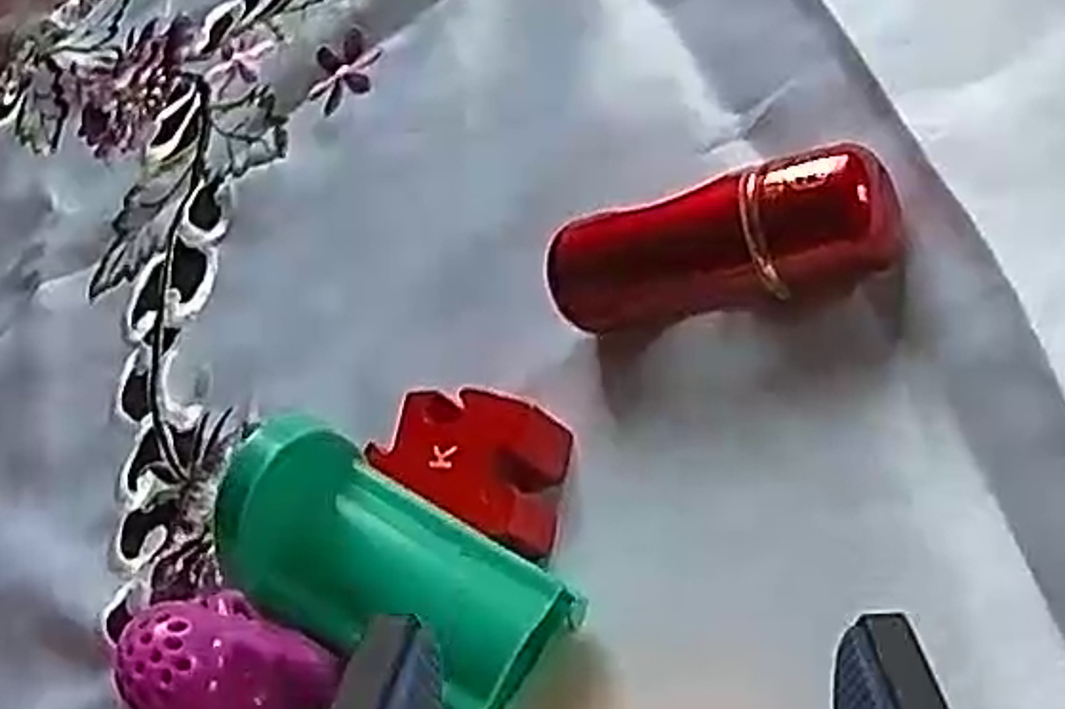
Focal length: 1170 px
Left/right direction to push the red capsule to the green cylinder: left.
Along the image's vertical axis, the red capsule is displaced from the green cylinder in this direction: up.
